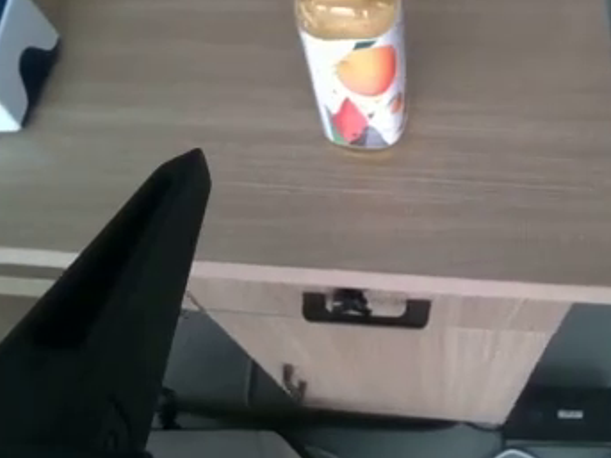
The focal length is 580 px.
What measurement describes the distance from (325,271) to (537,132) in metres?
0.200

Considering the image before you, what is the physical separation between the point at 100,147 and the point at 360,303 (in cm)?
24.9

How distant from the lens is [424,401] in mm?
825

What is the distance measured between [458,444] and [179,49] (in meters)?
0.811

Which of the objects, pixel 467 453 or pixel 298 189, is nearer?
pixel 298 189

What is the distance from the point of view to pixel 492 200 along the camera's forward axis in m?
0.420

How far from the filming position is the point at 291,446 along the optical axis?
1043 millimetres

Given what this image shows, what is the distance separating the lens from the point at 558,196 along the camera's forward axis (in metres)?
0.413

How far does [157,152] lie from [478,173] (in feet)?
0.843

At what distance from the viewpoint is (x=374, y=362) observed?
2.237ft

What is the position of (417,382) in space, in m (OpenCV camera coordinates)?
(0.142, 0.192, 0.732)

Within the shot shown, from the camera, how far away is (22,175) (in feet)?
1.651

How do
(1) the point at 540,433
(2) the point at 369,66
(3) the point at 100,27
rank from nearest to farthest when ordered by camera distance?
(2) the point at 369,66 → (3) the point at 100,27 → (1) the point at 540,433

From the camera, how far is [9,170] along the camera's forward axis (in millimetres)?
509

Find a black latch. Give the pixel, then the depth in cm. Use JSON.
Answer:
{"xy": [339, 305], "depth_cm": 48.0}

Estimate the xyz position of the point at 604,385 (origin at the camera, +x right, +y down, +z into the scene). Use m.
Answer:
(0.538, 0.284, 1.000)

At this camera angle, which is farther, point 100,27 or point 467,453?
point 467,453

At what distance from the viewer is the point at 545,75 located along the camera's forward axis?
46.3cm
